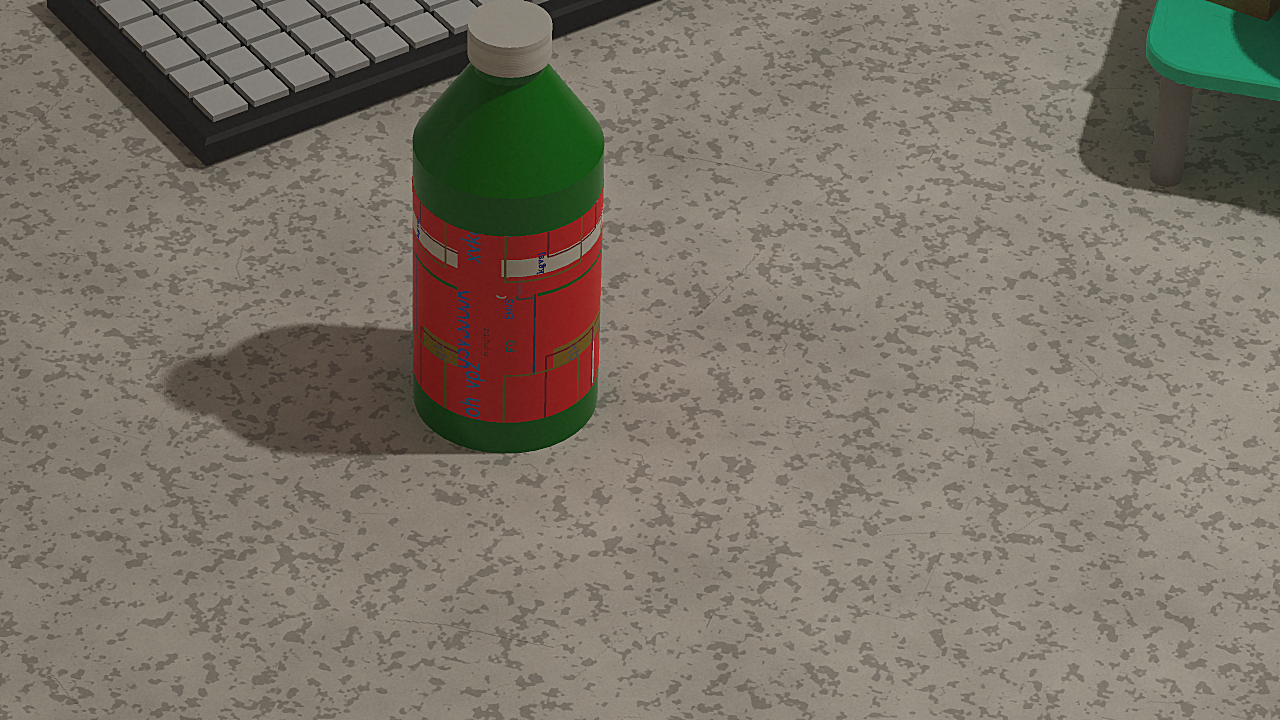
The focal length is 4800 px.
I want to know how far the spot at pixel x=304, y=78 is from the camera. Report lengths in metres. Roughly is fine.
1.9 metres
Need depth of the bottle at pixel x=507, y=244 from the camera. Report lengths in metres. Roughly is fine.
1.7 metres
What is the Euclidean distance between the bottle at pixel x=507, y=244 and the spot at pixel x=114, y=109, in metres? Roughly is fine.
0.3 metres
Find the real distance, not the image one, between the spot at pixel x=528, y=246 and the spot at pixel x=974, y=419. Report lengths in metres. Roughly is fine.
0.2 metres
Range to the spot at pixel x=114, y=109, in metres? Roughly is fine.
1.9 metres
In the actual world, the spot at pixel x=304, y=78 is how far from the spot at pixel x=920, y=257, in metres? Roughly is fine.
0.3 metres
